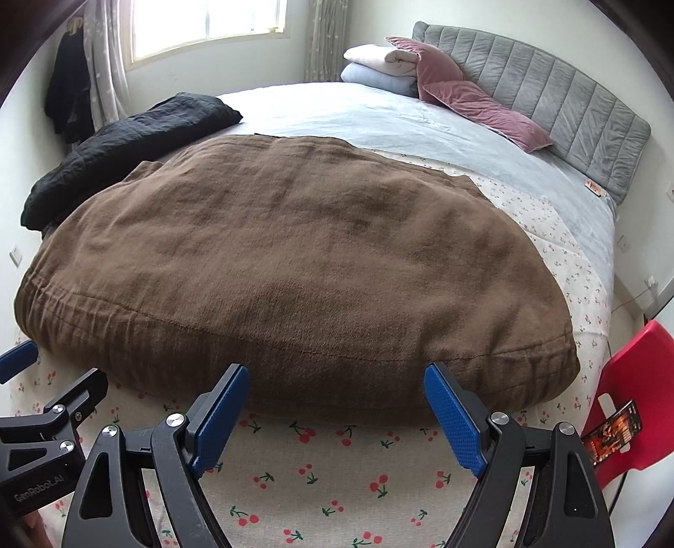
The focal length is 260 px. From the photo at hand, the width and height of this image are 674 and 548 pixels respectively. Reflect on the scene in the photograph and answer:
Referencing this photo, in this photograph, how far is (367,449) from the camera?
0.150 m

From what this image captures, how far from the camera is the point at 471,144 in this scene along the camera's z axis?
2.059ft

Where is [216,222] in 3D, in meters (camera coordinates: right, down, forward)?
(-0.094, -0.055, 0.182)

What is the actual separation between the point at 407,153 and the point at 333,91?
32.34 inches

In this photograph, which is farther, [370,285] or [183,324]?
[370,285]

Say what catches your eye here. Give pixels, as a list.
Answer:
- red chair (632, 388)
- grey headboard (548, 97)

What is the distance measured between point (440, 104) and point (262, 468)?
5.056 feet

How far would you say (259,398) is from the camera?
138mm

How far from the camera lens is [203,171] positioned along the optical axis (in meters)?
0.214

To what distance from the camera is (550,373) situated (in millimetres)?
142

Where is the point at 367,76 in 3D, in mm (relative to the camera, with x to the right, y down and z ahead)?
(182, -1328, 1174)

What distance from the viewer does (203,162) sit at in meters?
0.223

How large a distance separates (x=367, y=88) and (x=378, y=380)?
1.552m

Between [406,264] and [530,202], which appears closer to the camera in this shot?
[406,264]

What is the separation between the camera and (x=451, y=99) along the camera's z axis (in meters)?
0.960

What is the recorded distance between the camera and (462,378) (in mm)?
141

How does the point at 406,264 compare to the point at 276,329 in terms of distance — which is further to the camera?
the point at 406,264
